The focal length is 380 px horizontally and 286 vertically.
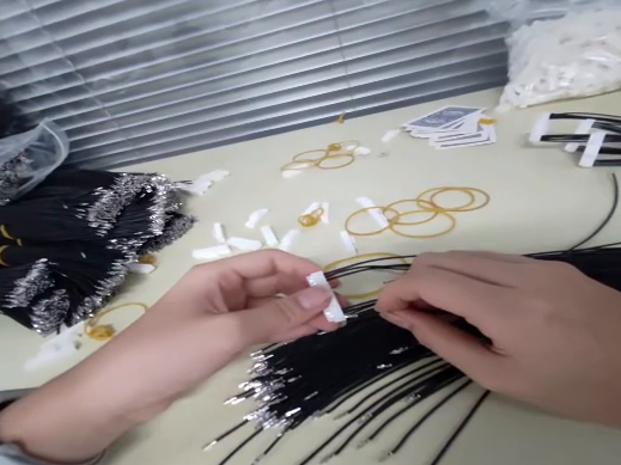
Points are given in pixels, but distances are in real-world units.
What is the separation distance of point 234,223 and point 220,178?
137 millimetres

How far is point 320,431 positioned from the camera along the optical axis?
0.156 meters

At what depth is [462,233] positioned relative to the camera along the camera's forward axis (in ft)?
0.857

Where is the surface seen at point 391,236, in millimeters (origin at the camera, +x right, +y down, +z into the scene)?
(58, 5, 273)

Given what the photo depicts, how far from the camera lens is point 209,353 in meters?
0.137

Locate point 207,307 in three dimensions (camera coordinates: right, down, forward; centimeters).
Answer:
(-4.5, 4.4, 16.0)

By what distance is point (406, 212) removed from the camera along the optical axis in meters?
0.297

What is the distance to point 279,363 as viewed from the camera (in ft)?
0.620

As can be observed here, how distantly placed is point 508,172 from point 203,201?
293 millimetres

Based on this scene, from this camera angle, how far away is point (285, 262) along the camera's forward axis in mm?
186

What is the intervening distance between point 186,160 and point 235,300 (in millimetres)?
405

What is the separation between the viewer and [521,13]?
0.419m

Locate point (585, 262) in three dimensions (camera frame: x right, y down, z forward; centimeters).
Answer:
(14.7, 2.2, 20.7)

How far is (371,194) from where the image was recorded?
0.329m

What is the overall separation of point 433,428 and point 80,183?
14.34 inches

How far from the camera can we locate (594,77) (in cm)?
39.8
